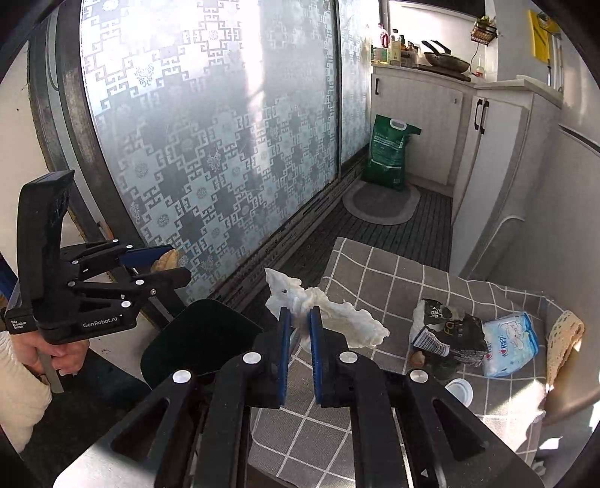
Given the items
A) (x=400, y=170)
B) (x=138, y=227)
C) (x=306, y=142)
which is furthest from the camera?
(x=400, y=170)

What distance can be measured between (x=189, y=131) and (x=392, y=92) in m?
1.166

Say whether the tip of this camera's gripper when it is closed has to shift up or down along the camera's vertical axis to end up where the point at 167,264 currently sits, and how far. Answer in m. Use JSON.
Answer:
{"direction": "up", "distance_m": 0.026}

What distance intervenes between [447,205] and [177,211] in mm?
1316

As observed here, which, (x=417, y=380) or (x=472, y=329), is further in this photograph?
(x=472, y=329)

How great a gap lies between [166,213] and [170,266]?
0.940 feet

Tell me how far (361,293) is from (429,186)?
134.8cm

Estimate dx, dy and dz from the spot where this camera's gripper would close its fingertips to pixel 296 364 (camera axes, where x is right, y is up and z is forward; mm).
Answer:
(-3, -47, 30)

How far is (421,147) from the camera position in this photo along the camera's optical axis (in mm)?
1113

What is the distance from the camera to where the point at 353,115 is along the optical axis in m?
1.100

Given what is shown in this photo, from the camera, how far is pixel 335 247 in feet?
0.822

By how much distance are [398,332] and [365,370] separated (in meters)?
0.149

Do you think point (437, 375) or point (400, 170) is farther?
point (400, 170)

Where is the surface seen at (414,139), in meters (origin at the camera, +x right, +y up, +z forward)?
(0.675, 0.661, 1.105)

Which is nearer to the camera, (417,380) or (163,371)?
(417,380)

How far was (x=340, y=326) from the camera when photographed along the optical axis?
5.28 inches

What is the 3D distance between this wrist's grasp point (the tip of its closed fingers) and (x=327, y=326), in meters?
0.019

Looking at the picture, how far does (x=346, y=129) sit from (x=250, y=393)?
4.141 feet

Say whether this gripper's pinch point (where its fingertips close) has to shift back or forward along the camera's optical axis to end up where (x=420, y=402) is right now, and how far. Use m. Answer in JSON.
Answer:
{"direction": "back", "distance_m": 0.076}

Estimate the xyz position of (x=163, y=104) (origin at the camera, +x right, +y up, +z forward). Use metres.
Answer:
(-0.250, 0.274, 0.302)

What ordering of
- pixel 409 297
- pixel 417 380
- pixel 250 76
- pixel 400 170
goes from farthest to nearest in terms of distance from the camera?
pixel 400 170 → pixel 250 76 → pixel 409 297 → pixel 417 380

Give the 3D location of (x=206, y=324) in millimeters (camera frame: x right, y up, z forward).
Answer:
(-205, -159, 464)

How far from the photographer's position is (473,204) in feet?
1.938

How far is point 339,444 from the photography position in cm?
11.9

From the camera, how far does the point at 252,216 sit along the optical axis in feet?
2.170

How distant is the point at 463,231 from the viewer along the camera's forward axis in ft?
2.161

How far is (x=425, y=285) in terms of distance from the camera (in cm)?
21.4
